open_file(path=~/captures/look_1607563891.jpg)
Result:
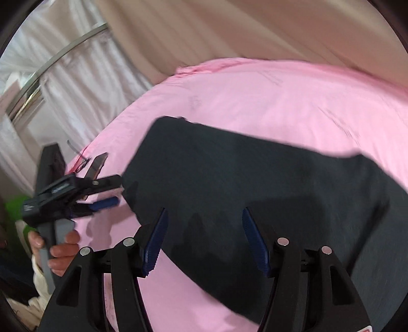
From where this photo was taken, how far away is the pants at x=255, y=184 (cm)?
18.3 cm
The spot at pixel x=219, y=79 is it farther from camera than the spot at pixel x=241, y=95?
yes
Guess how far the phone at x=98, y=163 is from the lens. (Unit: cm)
40.5 cm
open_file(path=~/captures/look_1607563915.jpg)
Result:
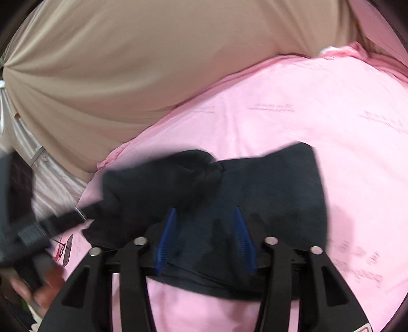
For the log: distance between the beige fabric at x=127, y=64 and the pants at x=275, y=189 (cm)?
45.3 cm
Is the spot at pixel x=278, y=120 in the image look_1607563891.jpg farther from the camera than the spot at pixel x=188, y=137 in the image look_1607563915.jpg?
no
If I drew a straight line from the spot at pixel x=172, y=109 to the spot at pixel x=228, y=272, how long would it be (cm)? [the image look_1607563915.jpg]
51.9 cm
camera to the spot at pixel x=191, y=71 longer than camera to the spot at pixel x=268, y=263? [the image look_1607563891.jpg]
yes
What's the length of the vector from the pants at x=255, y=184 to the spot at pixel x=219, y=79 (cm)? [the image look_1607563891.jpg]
35.7 cm
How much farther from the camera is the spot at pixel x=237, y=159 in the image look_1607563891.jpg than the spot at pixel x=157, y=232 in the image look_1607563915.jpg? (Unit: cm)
12.8 cm
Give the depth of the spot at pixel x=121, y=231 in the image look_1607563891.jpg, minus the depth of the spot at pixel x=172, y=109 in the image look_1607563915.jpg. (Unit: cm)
-29.5 cm
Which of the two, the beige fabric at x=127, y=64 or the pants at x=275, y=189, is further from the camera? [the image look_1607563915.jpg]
the beige fabric
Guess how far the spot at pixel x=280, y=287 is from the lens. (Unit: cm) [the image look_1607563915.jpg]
4.3 cm
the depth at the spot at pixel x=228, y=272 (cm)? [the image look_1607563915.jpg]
13.2 cm
